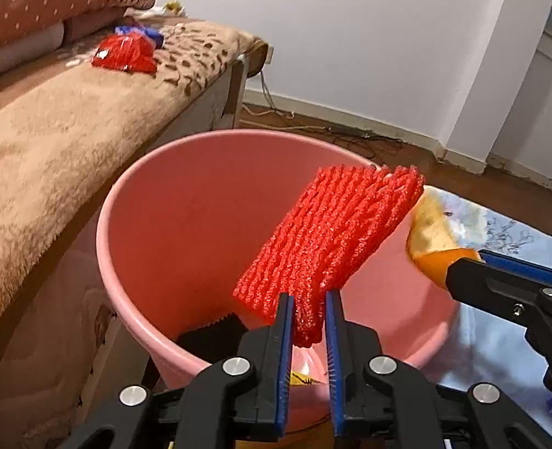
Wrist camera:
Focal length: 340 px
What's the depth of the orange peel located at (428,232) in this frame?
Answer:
About 6.1 inches.
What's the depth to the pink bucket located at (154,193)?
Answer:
Around 8.9 inches.
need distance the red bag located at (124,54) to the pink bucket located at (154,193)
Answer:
Looks like 11.4 inches.
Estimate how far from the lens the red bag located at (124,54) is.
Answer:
It's 15.1 inches away.
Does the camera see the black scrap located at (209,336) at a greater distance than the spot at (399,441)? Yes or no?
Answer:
Yes
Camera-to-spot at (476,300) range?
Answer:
4.6 inches from the camera.
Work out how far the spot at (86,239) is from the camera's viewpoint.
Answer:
It's 10.0 inches away.
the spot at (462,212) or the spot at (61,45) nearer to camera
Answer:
The closer one is the spot at (462,212).
